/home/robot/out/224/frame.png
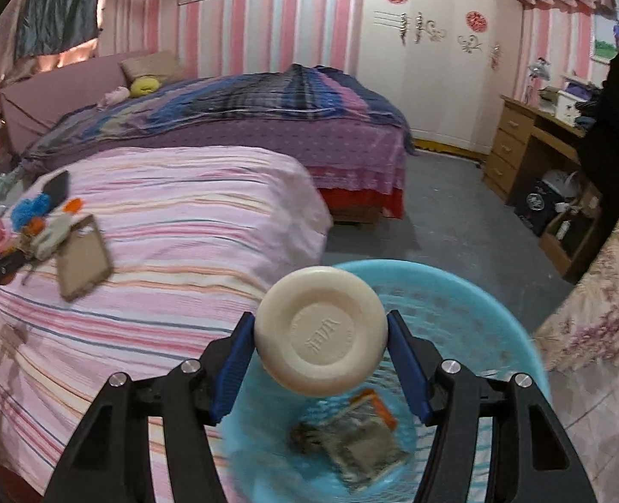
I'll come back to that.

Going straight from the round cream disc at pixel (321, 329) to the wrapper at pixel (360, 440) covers 10.6 inches.
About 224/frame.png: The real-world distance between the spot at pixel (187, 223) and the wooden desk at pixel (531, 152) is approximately 74.8 inches.
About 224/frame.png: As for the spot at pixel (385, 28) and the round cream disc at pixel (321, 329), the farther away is the spot at pixel (385, 28).
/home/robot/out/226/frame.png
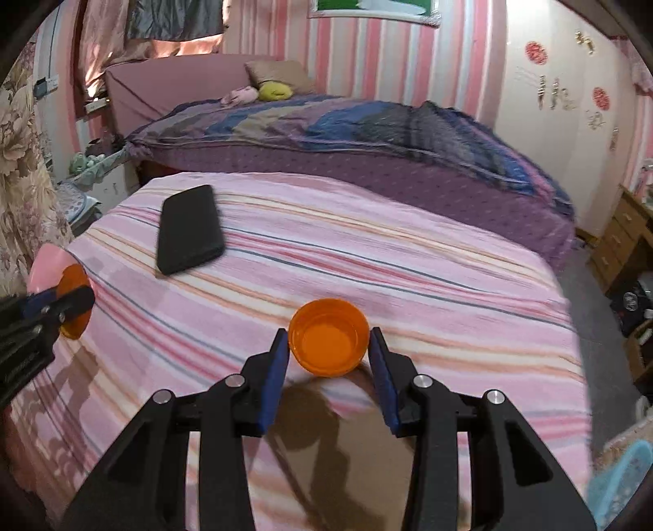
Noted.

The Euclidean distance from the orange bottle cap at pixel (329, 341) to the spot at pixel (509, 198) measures 28.8 inches.
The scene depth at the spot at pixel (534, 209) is 21.5 inches.
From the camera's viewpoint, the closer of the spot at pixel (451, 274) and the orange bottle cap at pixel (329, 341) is the orange bottle cap at pixel (329, 341).
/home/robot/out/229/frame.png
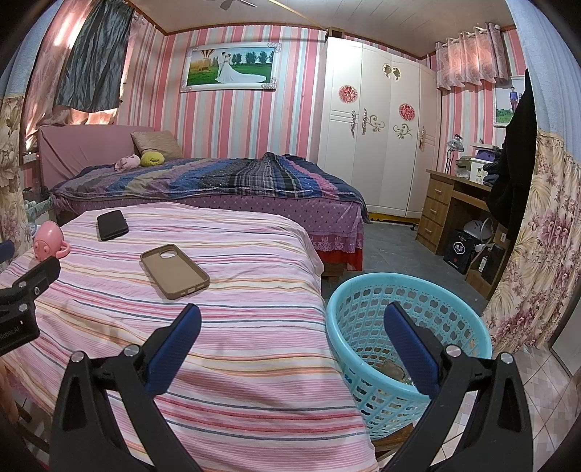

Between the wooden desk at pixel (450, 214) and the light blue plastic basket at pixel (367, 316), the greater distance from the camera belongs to the wooden desk.
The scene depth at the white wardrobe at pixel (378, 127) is 84.0 inches.
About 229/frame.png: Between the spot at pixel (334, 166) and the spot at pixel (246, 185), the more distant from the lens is the spot at pixel (334, 166).
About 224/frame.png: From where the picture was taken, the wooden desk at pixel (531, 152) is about 45.7 inches away.
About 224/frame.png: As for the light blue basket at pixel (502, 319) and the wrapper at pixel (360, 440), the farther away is the wrapper.
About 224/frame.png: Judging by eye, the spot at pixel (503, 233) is 46.5 inches from the camera.
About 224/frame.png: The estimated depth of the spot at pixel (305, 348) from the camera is 4.3 inches.
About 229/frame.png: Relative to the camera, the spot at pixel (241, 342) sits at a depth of 8.4 inches.
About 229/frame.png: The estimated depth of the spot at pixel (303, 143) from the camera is 108.3 inches.
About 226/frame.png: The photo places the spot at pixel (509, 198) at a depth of 22.4 inches.
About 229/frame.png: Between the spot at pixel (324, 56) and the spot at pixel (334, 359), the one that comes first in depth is the spot at pixel (334, 359).
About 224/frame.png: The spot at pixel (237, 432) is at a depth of 4.7 inches.
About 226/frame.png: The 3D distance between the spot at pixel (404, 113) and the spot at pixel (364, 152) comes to 29.8 inches.
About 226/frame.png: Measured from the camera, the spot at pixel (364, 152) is 26.1 inches away.
